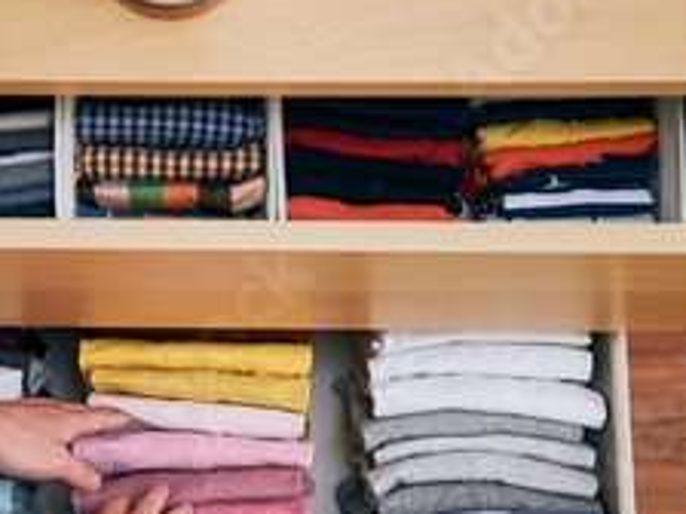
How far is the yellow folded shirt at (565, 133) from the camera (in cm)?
154.3
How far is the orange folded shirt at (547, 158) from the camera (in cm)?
154.9
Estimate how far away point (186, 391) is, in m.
1.65
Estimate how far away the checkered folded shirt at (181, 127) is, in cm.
152.0
